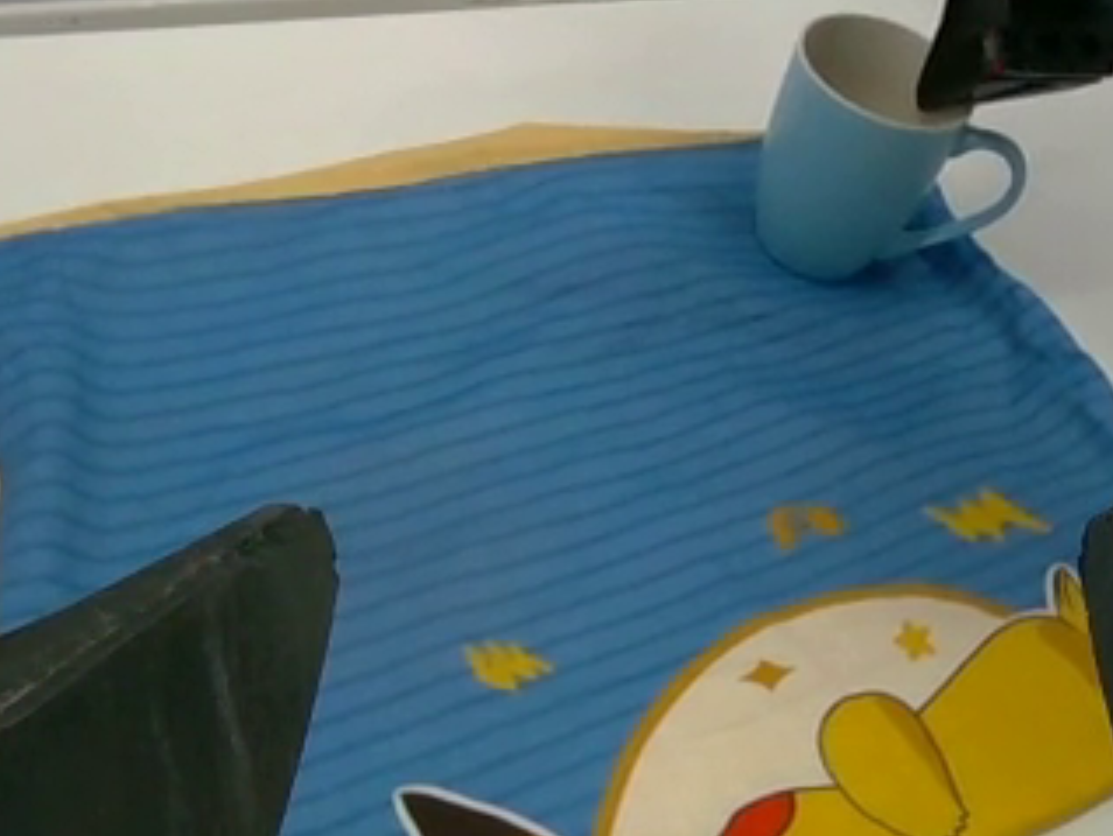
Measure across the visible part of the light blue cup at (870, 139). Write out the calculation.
Physical span ≈ 11.1 cm
Endpoints: (828, 20), (910, 251)
Apparent span = √((910 - 828)² + (251 - 20)²) = 245 px
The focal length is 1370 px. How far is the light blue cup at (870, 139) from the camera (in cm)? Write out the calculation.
Distance = focal length · physical span / apparent span = 1370 · 11.1 / 245 = 62.1 cm
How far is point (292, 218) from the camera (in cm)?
57.1
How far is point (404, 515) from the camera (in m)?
0.498
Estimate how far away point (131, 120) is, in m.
0.604
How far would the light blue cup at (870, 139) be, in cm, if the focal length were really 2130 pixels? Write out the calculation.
Distance = focal length · physical span / apparent span = 2130 · 11.1 / 245 = 96.5 cm
